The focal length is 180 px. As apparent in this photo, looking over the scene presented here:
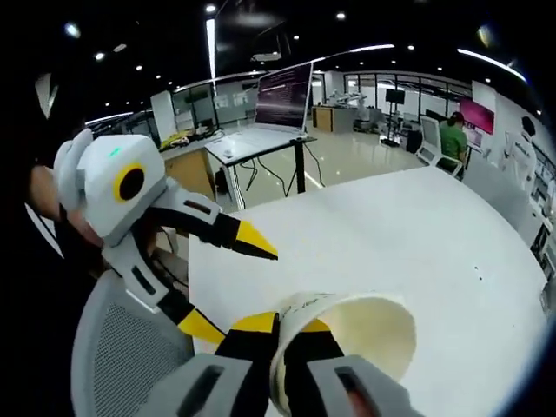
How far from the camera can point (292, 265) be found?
337 millimetres

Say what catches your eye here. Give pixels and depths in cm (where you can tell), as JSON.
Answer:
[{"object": "monitor", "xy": [282, 95], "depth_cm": 50.3}, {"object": "paper cup", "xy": [352, 334]}, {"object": "white table", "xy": [390, 225], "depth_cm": 39.1}]

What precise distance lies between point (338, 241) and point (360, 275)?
0.096 m

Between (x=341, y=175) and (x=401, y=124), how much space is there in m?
3.009

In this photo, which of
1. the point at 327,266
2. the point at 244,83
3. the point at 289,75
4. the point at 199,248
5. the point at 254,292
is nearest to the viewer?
the point at 254,292

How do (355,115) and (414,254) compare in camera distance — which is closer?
(414,254)

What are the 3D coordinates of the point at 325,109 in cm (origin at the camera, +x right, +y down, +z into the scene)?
(116.7, -285.1, 388.1)

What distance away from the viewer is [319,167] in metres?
2.459

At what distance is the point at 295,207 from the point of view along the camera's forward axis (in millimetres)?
483

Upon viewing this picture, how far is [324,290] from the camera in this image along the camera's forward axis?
288mm

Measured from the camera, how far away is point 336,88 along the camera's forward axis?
14.896ft

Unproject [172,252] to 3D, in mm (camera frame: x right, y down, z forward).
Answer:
(-541, 151, 807)

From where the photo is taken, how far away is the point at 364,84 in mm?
3882

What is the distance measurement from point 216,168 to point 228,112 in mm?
3704

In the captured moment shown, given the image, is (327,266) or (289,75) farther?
(289,75)

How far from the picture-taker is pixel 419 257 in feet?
0.998

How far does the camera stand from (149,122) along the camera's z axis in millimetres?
4079

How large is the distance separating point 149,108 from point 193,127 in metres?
1.766
